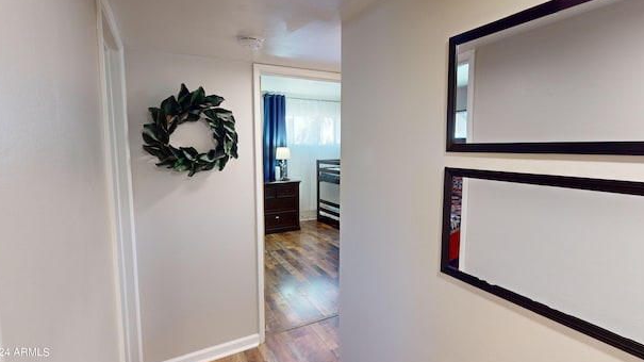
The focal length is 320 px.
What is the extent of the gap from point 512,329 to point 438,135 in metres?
0.60

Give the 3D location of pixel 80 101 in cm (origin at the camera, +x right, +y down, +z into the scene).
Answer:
(-63, -21, 83)

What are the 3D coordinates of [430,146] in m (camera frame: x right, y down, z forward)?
(0.37, -0.12, 1.07)

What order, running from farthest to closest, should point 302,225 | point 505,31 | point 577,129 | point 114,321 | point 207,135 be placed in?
point 302,225, point 207,135, point 114,321, point 505,31, point 577,129

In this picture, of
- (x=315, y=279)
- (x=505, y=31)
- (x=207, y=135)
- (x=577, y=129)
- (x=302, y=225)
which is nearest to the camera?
(x=577, y=129)

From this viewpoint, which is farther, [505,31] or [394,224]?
[394,224]

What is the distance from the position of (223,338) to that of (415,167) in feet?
6.83

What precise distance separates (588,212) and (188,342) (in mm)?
2491

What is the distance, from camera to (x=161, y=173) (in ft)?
6.98

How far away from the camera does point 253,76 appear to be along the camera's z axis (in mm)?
2327

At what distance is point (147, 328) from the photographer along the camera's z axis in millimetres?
2187

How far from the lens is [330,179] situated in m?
5.71

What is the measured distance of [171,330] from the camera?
7.39 ft

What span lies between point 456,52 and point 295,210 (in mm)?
4649

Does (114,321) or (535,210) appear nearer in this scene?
(535,210)

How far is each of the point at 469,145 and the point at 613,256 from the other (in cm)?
42

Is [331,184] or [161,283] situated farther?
[331,184]

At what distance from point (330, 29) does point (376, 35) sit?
0.41 m

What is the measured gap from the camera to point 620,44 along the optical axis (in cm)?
64

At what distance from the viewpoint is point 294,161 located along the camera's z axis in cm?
597

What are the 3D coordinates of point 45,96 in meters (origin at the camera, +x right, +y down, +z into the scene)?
(-0.49, -0.15, 0.57)

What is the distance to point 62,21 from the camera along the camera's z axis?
69 centimetres

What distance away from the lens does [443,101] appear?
101cm
